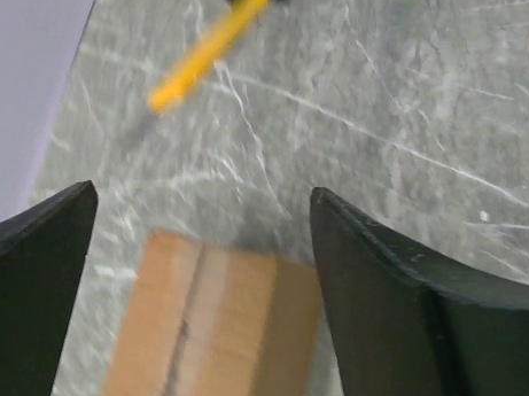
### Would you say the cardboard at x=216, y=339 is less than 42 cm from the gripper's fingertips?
Yes

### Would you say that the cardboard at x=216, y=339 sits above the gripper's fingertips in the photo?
No

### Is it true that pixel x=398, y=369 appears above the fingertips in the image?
No

